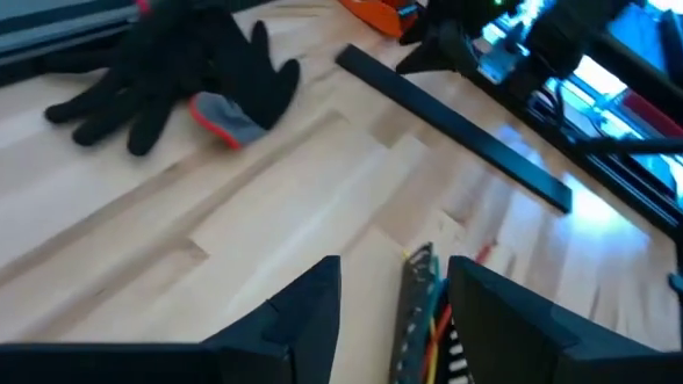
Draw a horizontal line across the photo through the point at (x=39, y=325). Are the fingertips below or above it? above
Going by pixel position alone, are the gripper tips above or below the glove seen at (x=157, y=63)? below
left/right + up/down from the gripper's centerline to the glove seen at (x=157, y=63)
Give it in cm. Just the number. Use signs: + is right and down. -19.4, -6.8
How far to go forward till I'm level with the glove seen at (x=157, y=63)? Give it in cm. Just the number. 27.8
